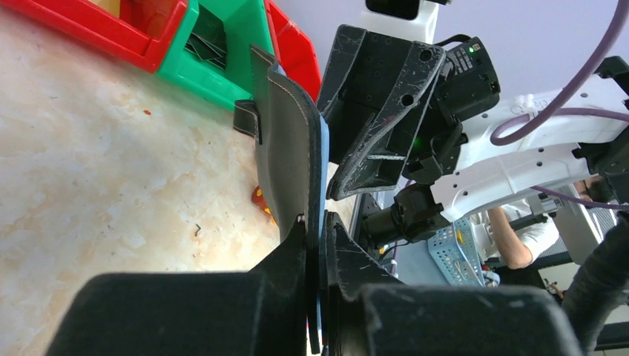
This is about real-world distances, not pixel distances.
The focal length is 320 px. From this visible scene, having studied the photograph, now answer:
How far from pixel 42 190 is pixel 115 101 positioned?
10.2cm

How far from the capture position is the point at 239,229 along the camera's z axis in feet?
1.123

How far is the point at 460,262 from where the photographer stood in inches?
34.27

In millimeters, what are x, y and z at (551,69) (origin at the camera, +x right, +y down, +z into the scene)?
(482, -226, 659)

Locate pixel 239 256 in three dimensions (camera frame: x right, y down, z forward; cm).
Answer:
(-8.2, 8.0, 32.7)

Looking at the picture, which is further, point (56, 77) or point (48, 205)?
point (56, 77)

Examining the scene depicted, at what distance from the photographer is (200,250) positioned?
0.292m

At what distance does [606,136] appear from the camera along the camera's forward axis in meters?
0.354

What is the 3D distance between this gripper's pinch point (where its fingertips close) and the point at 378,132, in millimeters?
73

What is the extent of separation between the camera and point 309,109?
115 millimetres

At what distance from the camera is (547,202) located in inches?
39.63

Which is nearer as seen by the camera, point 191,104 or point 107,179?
point 107,179

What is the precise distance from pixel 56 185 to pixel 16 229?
3.6cm

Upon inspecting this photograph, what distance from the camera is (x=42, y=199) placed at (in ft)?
0.676

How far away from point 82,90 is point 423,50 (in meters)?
0.264

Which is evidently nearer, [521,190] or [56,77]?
[56,77]

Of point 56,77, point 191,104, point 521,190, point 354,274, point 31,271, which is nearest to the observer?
point 354,274

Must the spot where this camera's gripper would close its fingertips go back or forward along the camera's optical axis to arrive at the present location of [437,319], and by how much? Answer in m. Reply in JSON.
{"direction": "back", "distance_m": 0.118}

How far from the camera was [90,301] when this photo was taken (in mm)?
33

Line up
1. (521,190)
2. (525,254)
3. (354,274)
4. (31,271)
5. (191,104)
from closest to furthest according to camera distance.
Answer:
1. (354,274)
2. (31,271)
3. (191,104)
4. (521,190)
5. (525,254)

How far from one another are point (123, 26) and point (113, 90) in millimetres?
56

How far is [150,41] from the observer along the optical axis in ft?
0.897

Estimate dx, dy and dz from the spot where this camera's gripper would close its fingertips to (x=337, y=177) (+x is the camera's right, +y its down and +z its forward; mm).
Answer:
(10, -19, 25)

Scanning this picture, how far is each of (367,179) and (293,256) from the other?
0.135 meters

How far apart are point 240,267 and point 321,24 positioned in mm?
584

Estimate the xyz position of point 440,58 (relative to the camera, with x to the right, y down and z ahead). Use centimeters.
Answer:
(7.7, -7.6, 20.4)

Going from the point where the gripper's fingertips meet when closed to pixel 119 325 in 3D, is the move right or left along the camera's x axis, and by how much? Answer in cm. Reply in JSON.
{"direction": "left", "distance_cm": 2.0}
